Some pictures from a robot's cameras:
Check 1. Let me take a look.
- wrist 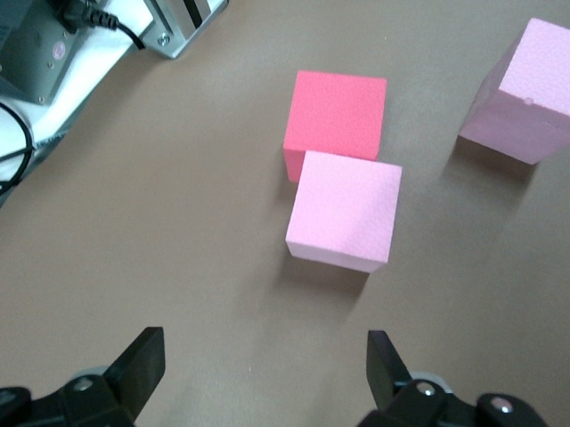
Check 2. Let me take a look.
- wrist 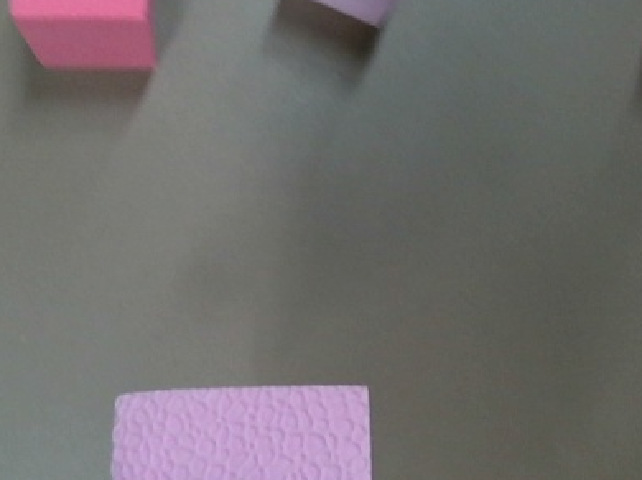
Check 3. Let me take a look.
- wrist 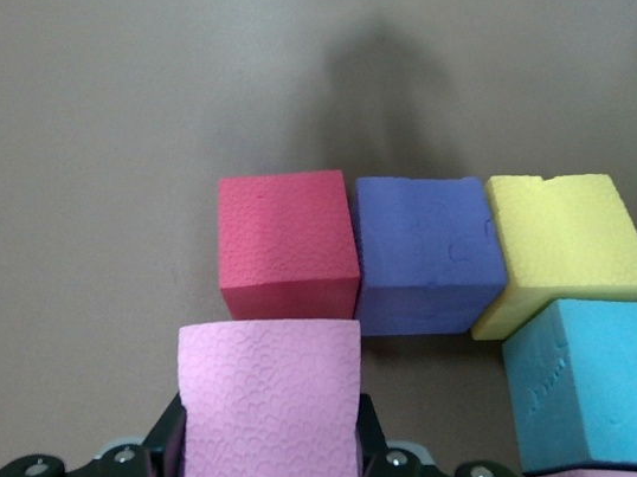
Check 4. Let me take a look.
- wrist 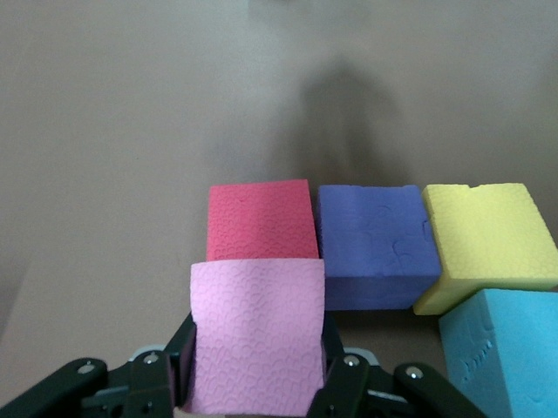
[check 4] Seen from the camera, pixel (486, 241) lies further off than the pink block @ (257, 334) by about 0.04 m.
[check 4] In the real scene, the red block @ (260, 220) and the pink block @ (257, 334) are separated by 0.07 m, point to point.
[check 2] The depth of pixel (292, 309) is 0.36 m.
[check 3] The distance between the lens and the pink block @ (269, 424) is 0.13 m.
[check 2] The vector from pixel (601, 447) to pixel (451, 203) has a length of 0.17 m.
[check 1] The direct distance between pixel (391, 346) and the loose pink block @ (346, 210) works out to 0.09 m.
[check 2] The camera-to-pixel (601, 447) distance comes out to 0.38 m.
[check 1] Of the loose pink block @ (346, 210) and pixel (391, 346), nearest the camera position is pixel (391, 346).
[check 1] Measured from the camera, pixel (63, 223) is 0.29 m away.
